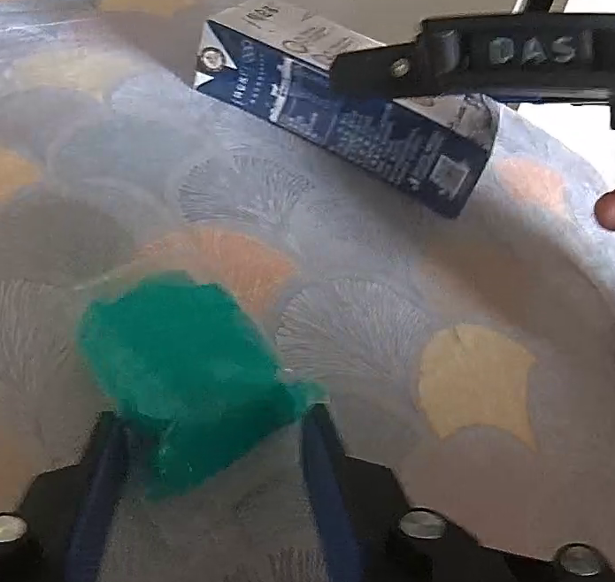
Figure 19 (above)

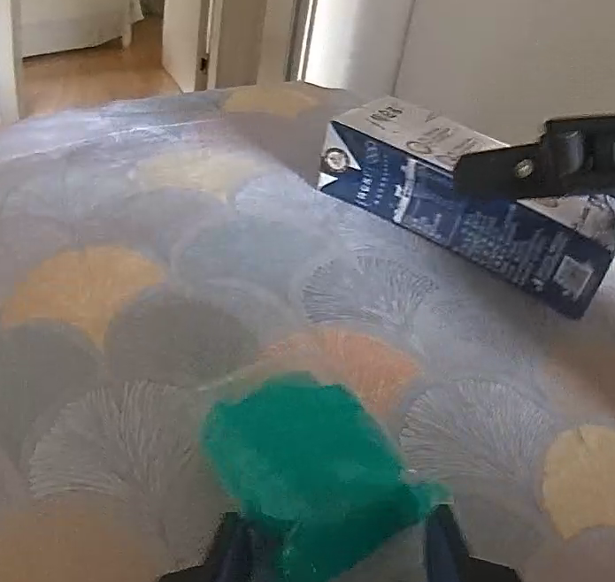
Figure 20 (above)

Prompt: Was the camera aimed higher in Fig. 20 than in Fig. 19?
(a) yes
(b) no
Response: (a) yes

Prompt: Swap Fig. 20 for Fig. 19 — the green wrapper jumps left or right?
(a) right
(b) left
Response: (b) left

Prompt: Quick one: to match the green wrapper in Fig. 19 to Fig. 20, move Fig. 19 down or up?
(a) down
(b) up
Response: (a) down

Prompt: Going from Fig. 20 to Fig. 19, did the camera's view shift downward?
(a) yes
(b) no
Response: (a) yes

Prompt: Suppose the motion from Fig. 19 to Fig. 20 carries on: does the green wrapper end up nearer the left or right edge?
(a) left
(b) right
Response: (b) right

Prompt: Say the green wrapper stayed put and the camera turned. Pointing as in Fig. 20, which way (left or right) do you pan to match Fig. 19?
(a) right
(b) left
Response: (a) right

